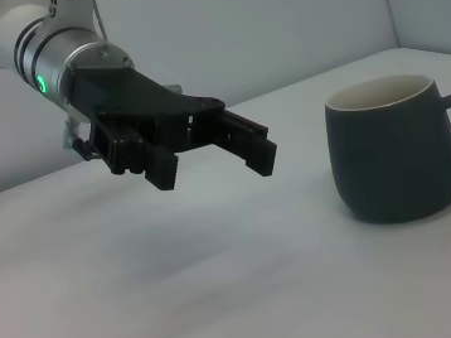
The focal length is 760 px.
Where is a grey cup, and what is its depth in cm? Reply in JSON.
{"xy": [399, 146], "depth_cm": 52.4}
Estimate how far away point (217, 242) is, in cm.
58.3
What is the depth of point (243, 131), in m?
0.478
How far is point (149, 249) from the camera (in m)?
0.605
